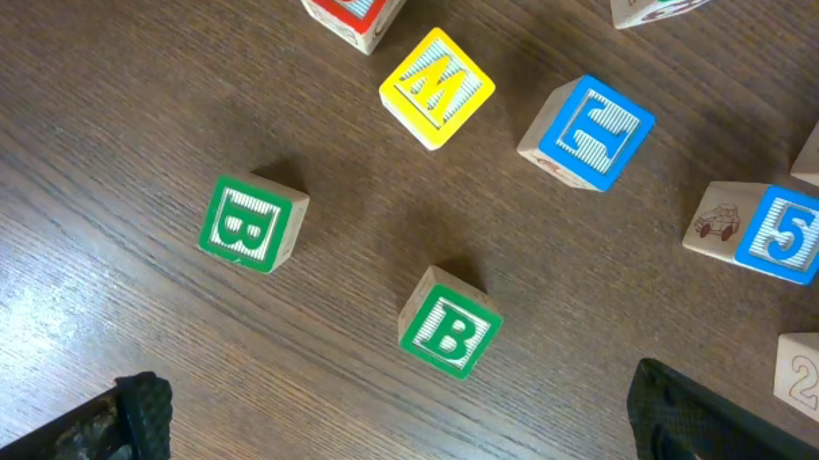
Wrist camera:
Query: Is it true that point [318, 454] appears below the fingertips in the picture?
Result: Yes
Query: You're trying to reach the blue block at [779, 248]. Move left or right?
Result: Right
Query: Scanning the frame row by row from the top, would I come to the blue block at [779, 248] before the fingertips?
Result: Yes
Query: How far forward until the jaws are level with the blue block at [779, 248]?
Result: 6.9 cm
